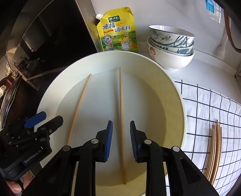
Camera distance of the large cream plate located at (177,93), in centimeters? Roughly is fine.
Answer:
11 cm
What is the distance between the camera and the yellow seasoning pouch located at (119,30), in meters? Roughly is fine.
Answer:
0.23 m
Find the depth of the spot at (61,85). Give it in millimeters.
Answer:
206 mm
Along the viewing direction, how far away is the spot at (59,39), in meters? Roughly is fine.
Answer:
0.21 m
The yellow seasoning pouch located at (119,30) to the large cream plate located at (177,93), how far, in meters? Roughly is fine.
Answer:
0.26 m
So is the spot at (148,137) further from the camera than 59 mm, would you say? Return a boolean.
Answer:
True
